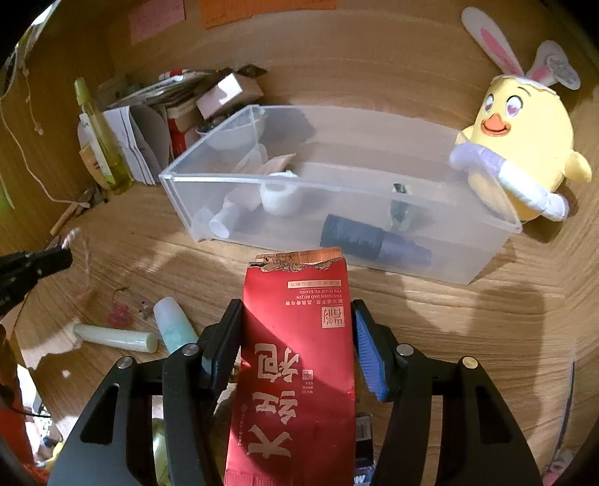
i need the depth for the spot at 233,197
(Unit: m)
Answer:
0.151 metres from the camera.
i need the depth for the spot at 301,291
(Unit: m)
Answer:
0.111 metres from the camera.
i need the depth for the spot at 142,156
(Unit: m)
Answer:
0.246 metres from the camera.
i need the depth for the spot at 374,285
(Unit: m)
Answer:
0.164 metres from the camera.
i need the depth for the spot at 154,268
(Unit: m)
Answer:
0.192 metres from the camera.
